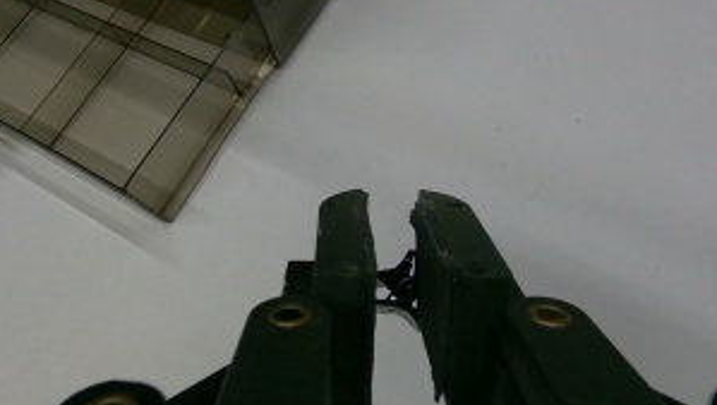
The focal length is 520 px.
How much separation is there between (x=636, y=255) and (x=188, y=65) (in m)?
0.206

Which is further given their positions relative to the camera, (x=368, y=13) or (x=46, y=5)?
(x=46, y=5)

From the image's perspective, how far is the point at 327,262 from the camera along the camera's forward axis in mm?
77

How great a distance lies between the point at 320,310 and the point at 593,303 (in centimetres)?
14.1

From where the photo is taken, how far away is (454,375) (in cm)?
7.6

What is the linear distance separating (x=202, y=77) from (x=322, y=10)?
0.214ft

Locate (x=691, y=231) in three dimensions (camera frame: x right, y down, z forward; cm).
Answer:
(11.6, 1.0, 18.4)

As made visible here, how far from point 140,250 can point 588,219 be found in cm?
17.5

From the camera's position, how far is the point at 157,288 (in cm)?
20.3

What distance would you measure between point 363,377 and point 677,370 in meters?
0.141

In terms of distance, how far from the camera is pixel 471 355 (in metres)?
0.075

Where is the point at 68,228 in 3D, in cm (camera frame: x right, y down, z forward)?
(-12.5, 1.1, 22.1)

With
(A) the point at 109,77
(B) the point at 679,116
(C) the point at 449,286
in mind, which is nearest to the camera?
(C) the point at 449,286

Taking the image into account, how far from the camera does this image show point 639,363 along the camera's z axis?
170 mm

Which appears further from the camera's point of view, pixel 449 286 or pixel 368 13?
pixel 368 13

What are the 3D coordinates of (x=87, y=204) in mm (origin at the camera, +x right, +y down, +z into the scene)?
(-118, 1, 224)

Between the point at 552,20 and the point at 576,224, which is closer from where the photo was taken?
the point at 576,224

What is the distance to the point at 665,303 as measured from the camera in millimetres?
176

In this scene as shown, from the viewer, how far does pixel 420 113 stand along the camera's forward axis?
218mm

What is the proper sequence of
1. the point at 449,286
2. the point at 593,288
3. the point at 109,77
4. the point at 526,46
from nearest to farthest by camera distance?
the point at 449,286
the point at 593,288
the point at 526,46
the point at 109,77

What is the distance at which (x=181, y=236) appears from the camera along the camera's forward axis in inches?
8.31

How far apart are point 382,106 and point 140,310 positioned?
0.128 m

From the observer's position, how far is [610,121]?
20.5cm
